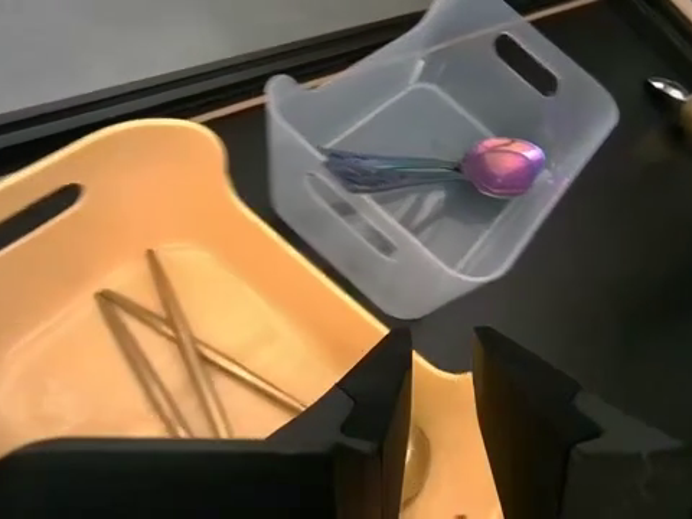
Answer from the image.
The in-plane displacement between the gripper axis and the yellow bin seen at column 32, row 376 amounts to 16.5 cm left and 5.6 cm down.
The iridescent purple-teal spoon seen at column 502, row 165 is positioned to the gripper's right.
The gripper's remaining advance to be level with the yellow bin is 7.0 cm.
